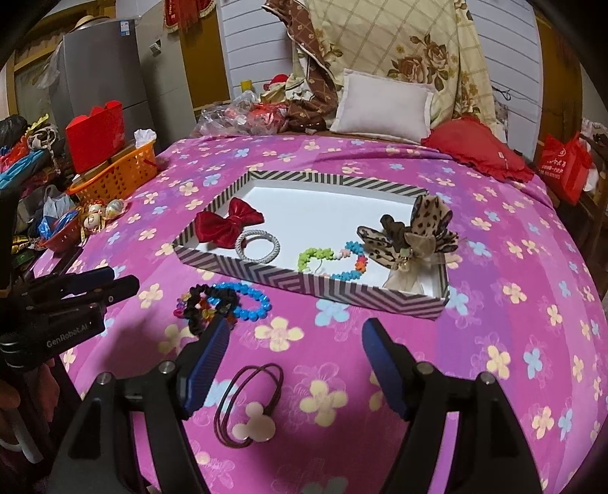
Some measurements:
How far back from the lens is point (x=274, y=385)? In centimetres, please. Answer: 17.9 centimetres
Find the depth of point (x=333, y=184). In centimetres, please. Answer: 38.2 centimetres
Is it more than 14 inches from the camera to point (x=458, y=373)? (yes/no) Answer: no
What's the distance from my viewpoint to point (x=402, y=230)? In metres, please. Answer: 0.250 metres
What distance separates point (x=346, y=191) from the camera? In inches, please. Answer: 15.0 inches
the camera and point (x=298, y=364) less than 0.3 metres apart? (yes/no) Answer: yes
